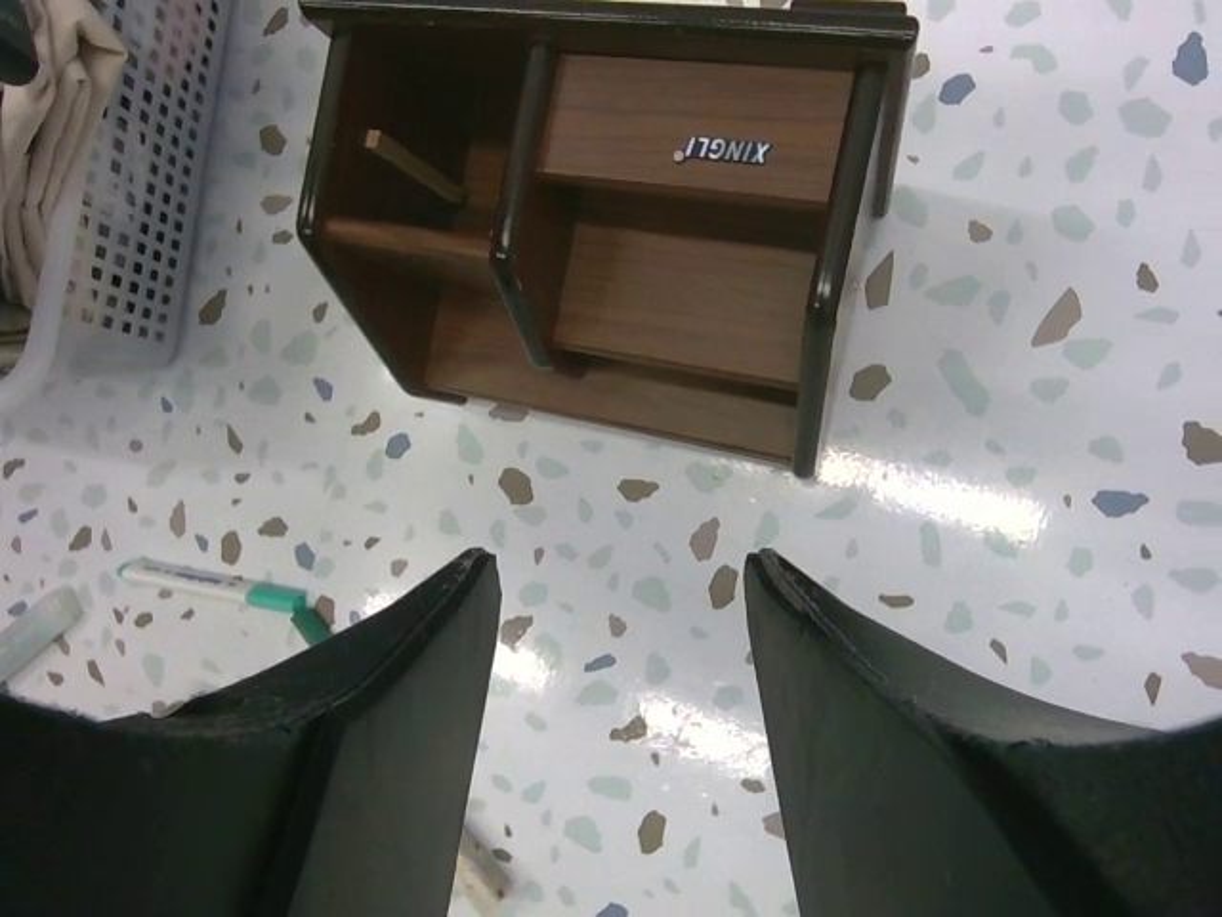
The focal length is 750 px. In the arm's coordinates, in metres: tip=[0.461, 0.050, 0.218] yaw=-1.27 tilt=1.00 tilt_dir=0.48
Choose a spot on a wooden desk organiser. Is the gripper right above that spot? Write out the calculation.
Wooden desk organiser: pixel (554, 218)
Going straight down, the gripper lands at: (742, 553)
Gap right in the picture ~ -0.049 m
Gap up in the picture ~ 0.116 m
Picture right, in the arm's axes = (cos(yaw), sin(yaw)) = (cos(-1.27), sin(-1.27)) = (0.296, -0.955)
Picture up, in the arm's axes = (-sin(yaw), cos(yaw)) = (0.955, 0.296)
Move = gap right * picture right + gap up * picture up = -0.049 * (0.296, -0.955) + 0.116 * (0.955, 0.296) = (0.096, 0.081) m
New position = tip + move = (0.461, 0.050) + (0.096, 0.081) = (0.557, 0.131) m
Distance to move = sqrt(0.096**2 + 0.081**2) = 0.126 m
Lined up (within 0.02 m)? 0.126 >= 0.02, so no
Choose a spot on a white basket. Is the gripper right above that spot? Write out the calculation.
White basket: pixel (111, 285)
Going straight down, the gripper lands at: (742, 553)
Gap right in the picture ~ -0.299 m
Gap up in the picture ~ 0.130 m
Picture right, in the arm's axes = (cos(yaw), sin(yaw)) = (cos(-1.27), sin(-1.27)) = (0.296, -0.955)
Picture up, in the arm's axes = (-sin(yaw), cos(yaw)) = (0.955, 0.296)
Move = gap right * picture right + gap up * picture up = -0.299 * (0.296, -0.955) + 0.130 * (0.955, 0.296) = (0.036, 0.324) m
New position = tip + move = (0.461, 0.050) + (0.036, 0.324) = (0.497, 0.374) m
Distance to move = sqrt(0.036**2 + 0.324**2) = 0.326 m
Lined up (within 0.02 m)? 0.326 >= 0.02, so no
